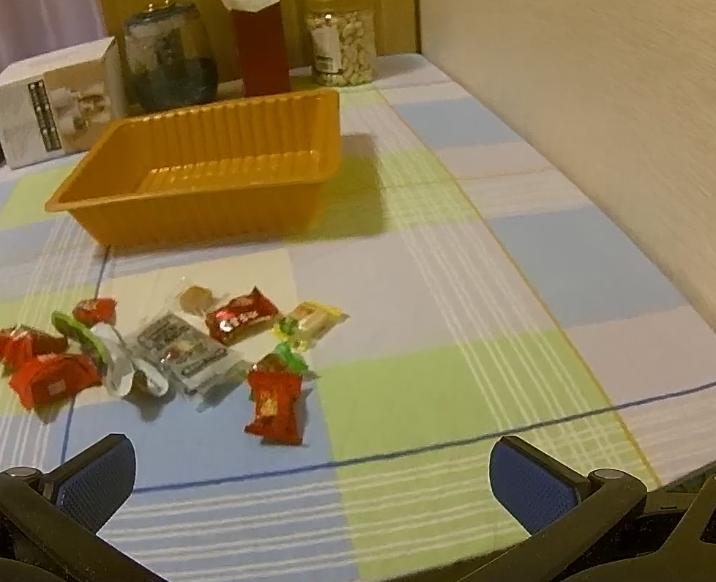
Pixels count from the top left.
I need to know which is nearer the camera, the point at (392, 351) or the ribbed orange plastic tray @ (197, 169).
Of the ribbed orange plastic tray @ (197, 169) and the point at (392, 351), the one nearer the lens is the point at (392, 351).

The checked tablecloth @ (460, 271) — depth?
The camera is separated from the checked tablecloth @ (460, 271) by 43.7 centimetres.

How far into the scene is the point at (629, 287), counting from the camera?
The camera sees the point at (629, 287) at a depth of 40.7 centimetres.

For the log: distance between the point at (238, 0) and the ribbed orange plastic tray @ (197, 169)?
Taking depth into account, the point at (238, 0) and the ribbed orange plastic tray @ (197, 169) are 29.9 centimetres apart.

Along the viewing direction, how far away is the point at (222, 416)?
The distance from the camera to the point at (222, 416) is 33.7 centimetres.

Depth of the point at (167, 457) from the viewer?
From where the picture was taken, the point at (167, 457) is about 31.5 centimetres away.

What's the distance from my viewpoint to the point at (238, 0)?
Along the camera's viewing axis, the point at (238, 0) is 70.8 centimetres out.

